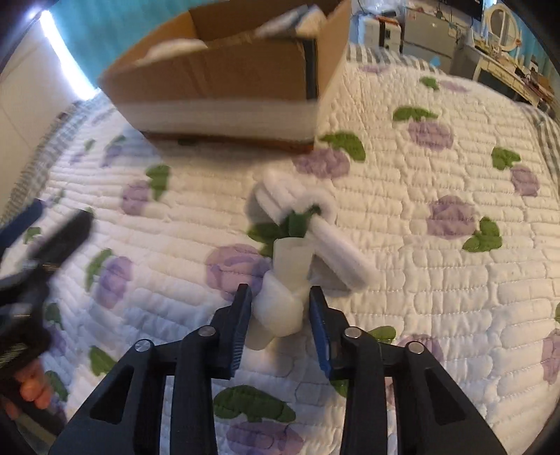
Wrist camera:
[request] quick check: point 358,347 or point 366,194 closer to cam?
[reply] point 358,347
[request] How far into the scene is point 317,103, counting from the camera?
[reply] 12.3 centimeters
[request] Point 219,129: less than 30 centimeters from camera? Return a boolean.
[reply] true
[request] Please estimate how far point 358,347 lies from point 219,129.
[reply] 17.9 centimeters
[request] From where the camera sits, does point 380,173 lie nearer than point 376,314? Return a boolean.
[reply] false
[request] depth of point 169,222
[reply] 16.1 centimeters
